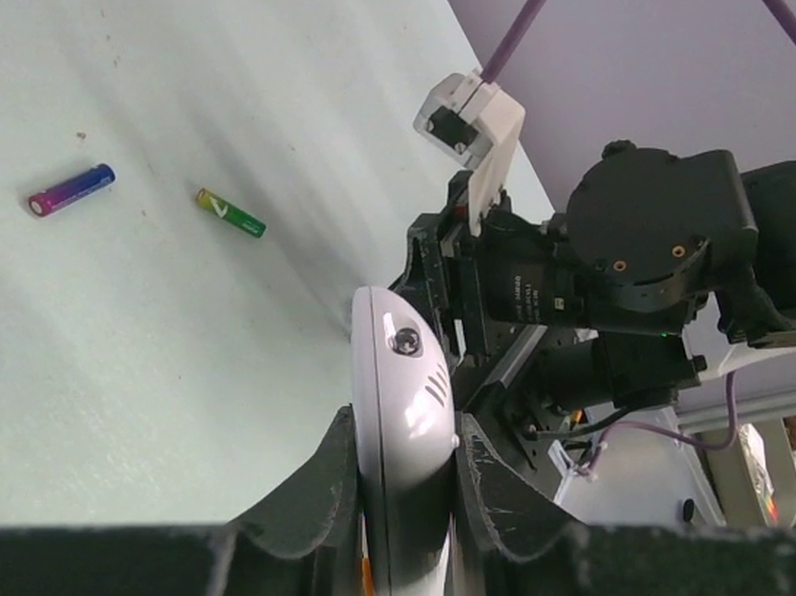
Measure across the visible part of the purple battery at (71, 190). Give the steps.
Physical span ≈ 4.4 cm
Opposite edges: (31, 209), (113, 171)
Span in the image = √((113 - 31)² + (209 - 171)²) = 90 px
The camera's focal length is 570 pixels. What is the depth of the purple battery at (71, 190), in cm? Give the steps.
Distance = focal length × physical span / span in the image = 570 × 4.4 / 90 = 27.9 cm
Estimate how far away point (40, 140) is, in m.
0.27
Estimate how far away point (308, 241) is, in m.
0.39
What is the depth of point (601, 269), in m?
0.23
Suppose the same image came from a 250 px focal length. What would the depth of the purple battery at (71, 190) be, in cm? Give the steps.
Distance = focal length × physical span / span in the image = 250 × 4.4 / 90 = 12.2 cm
